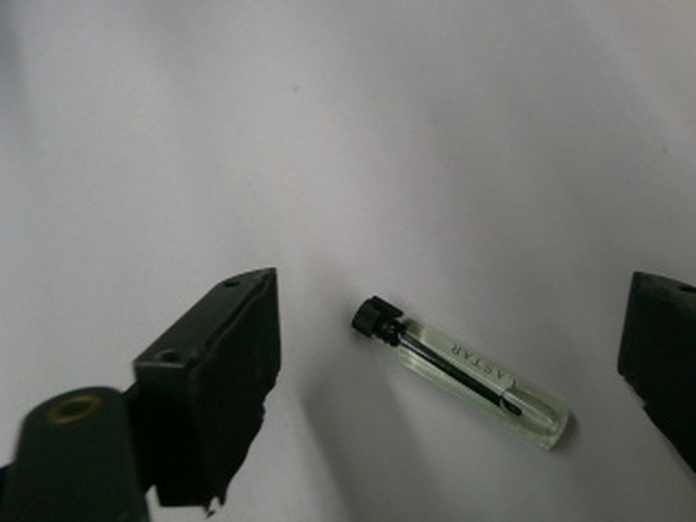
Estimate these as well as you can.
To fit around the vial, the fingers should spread 1.0 centimeters.
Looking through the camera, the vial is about 10.6 centimeters away.
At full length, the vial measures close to 5.2 centimeters.
